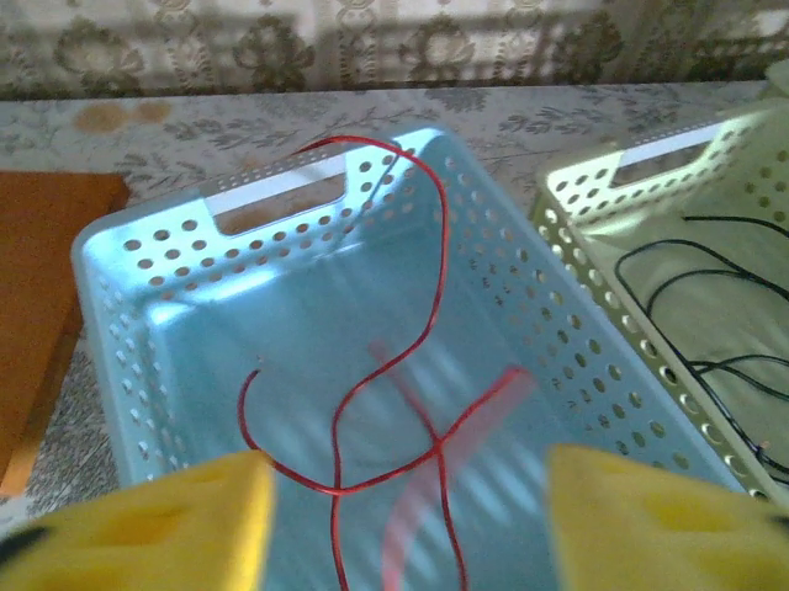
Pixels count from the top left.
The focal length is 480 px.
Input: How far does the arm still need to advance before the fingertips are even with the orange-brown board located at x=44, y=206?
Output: 24.3cm
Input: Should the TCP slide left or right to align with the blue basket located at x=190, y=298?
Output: left
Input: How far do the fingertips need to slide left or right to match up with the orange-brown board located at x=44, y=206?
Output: left: 24.0cm
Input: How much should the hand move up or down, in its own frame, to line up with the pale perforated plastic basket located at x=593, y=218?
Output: down: 2.4cm
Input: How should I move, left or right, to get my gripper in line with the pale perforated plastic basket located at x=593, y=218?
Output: right
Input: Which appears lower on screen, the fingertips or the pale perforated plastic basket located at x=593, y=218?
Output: the fingertips
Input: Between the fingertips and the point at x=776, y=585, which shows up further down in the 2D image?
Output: the point at x=776, y=585
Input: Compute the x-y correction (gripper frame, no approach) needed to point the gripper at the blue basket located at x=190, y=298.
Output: left: 13.0cm; down: 5.7cm
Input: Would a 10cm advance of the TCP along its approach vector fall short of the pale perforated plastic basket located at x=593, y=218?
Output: yes
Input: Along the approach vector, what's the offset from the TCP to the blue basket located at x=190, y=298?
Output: 19.4cm
